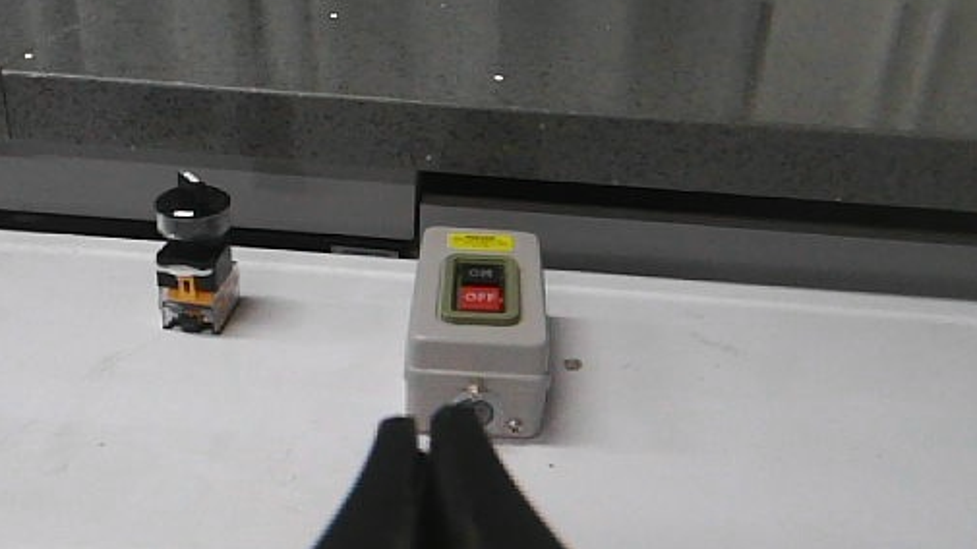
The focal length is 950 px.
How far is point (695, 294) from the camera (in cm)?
51.6
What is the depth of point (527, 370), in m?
0.381
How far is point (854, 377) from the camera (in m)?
0.452
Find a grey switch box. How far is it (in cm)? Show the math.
Pixel: (478, 335)
Endpoints: (410, 327), (548, 337)
Size in pixels = sqrt((548 - 410)**2 + (337 - 327)**2) = 138 px
Physical size ~ 5.6 cm
Depth = focal length * physical size / size in pixels = 950 * 5.6 / 138 = 38.6 cm
